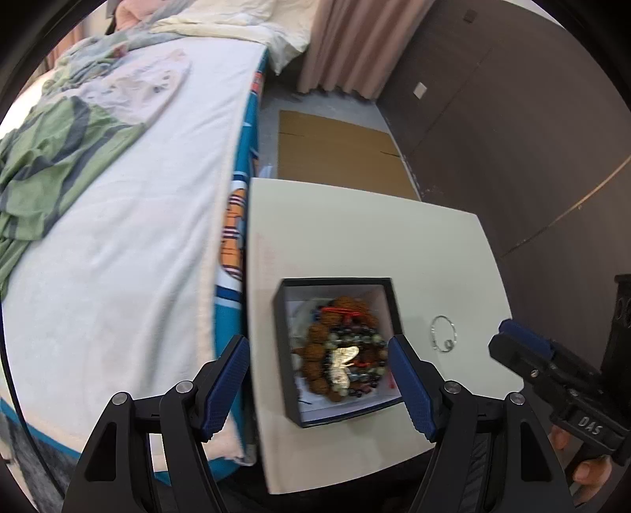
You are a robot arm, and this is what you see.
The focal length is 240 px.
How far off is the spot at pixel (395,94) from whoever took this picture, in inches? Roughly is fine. 48
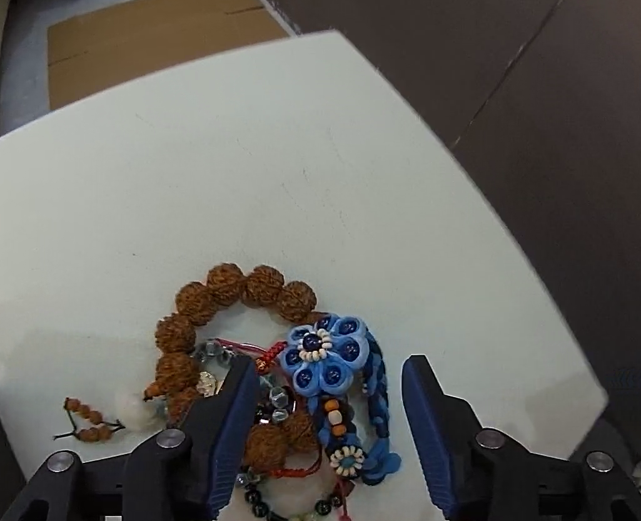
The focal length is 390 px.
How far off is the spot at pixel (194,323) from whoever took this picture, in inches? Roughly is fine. 6
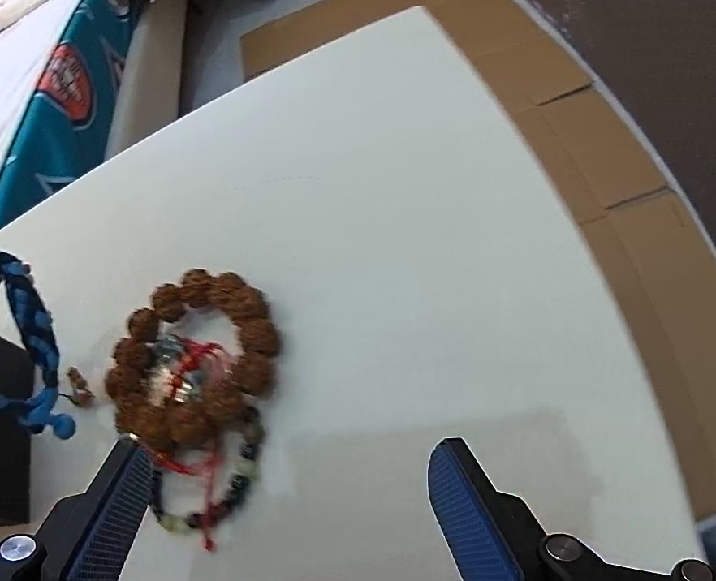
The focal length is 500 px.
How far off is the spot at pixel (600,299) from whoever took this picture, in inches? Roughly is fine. 7
